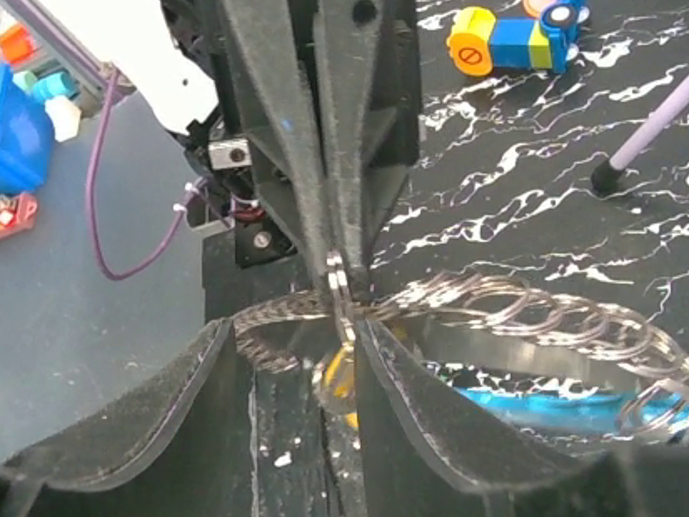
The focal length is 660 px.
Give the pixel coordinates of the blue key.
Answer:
(551, 416)

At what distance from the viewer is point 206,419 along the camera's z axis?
0.10 metres

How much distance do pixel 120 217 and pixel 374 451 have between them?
748 millimetres

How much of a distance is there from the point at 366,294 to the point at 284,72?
2.64 inches

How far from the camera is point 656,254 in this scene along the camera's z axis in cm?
52.3

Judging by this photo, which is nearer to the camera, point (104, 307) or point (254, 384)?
point (254, 384)

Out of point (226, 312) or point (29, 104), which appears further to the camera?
point (29, 104)

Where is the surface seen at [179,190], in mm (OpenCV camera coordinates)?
(-199, -81, 777)

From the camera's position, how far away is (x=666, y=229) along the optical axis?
529 millimetres

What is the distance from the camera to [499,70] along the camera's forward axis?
0.67m

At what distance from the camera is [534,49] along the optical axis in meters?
0.62

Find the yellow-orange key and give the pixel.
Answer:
[339, 371]

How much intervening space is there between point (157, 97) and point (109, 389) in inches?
12.32

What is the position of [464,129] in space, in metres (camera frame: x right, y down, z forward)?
(0.118, -0.128, 0.652)

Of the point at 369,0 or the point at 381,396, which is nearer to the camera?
the point at 381,396

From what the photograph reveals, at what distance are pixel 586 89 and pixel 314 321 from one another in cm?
52.4

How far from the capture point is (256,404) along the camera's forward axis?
599mm

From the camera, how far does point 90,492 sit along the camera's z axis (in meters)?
0.05

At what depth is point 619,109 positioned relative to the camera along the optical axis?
595 mm

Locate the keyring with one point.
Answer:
[339, 287]
